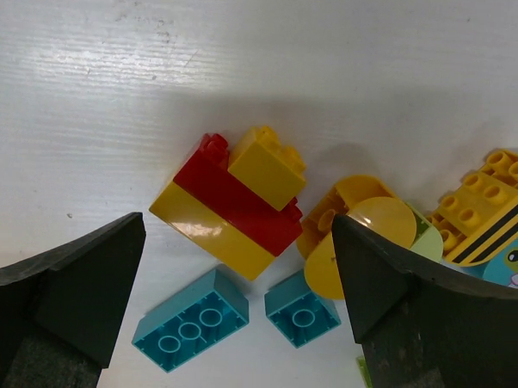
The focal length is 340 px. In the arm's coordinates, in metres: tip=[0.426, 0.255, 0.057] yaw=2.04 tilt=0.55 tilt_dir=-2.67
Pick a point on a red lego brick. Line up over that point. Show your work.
Red lego brick: pixel (203, 176)
Going straight down, the gripper lands at: (237, 213)
Offset right in the picture ≈ -0.015 m
Offset up in the picture ≈ 0.018 m
Picture right, in the arm's axes = (cos(yaw), sin(yaw)) = (cos(2.04), sin(2.04)) = (-0.452, 0.892)
Picture up, in the arm's axes = (-sin(yaw), cos(yaw)) = (-0.892, -0.452)
Move = offset right × picture right + offset up × picture up = -0.015 × (-0.452, 0.892) + 0.018 × (-0.892, -0.452) = (-0.009, -0.022) m
Target = tip + move = (0.426, 0.255) + (-0.009, -0.022) = (0.417, 0.233) m
Distance to move = √((-0.009)² + (-0.022)²) = 0.024 m
Lined up already (within 0.02 m)? 0.024 ≥ 0.02, so no
